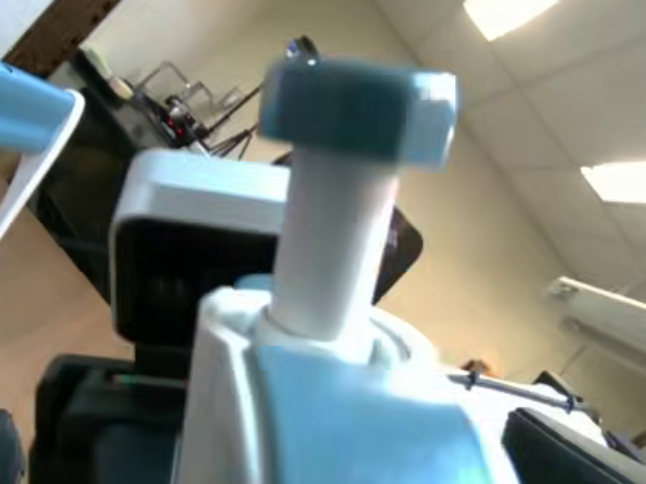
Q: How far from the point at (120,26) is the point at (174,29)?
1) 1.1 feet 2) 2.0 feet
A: 2
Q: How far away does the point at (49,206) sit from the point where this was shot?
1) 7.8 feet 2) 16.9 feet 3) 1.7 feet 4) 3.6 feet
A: 4
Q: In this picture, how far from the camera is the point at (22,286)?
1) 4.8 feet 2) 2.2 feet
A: 2
